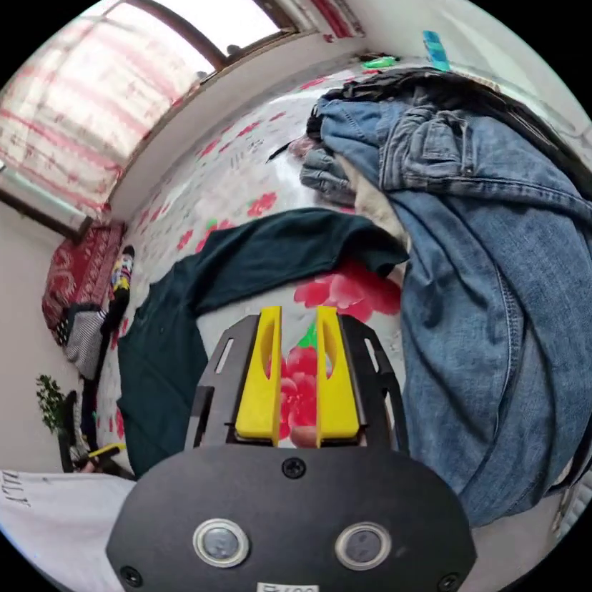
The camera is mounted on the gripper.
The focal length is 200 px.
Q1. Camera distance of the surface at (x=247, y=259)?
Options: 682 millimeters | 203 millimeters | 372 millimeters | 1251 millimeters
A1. 372 millimeters

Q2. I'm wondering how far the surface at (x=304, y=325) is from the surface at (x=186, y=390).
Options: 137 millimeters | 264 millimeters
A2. 264 millimeters

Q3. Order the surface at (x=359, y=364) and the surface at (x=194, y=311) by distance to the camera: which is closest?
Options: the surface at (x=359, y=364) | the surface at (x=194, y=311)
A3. the surface at (x=359, y=364)

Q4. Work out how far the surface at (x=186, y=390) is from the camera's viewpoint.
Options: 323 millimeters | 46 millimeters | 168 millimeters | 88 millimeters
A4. 323 millimeters

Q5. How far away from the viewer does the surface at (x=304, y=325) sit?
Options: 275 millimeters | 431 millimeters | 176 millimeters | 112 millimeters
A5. 275 millimeters

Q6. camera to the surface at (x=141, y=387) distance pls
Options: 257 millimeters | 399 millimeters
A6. 399 millimeters

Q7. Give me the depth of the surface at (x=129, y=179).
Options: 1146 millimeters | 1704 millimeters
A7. 1146 millimeters

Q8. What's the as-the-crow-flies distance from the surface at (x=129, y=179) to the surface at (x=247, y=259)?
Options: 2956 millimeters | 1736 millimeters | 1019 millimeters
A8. 1736 millimeters

